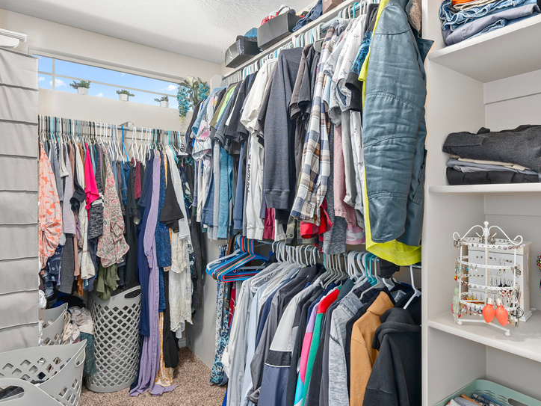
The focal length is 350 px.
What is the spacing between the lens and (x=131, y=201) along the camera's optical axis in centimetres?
246

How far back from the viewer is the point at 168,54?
321 cm

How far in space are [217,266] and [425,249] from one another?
1304 millimetres

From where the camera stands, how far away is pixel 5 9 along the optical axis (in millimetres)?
2499

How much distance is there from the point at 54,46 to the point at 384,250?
2.88 m

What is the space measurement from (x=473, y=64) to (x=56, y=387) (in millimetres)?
1761

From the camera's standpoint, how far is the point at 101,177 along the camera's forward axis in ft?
7.86

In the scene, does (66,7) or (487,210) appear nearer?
(487,210)

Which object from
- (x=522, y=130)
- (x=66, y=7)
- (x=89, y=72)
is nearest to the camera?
(x=522, y=130)

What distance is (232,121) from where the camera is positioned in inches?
66.9

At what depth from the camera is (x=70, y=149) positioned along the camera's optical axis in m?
2.32

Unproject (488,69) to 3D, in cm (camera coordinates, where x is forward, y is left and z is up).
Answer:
(115, -73, 44)

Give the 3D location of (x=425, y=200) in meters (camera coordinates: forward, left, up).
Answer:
(1.07, -0.47, 0.01)

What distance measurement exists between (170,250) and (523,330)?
210cm

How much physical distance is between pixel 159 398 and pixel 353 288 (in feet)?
5.59

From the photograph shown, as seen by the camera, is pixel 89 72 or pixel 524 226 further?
pixel 89 72

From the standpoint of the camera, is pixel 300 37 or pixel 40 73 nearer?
pixel 300 37

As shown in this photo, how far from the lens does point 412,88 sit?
3.24 feet

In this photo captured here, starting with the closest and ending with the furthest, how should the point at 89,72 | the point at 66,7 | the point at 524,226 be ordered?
1. the point at 524,226
2. the point at 66,7
3. the point at 89,72

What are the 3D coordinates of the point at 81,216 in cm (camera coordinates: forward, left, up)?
(227, 121, -8)

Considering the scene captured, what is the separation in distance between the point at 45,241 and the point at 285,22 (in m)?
1.84

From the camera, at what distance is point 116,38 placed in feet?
9.64

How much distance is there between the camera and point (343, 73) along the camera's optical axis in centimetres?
112
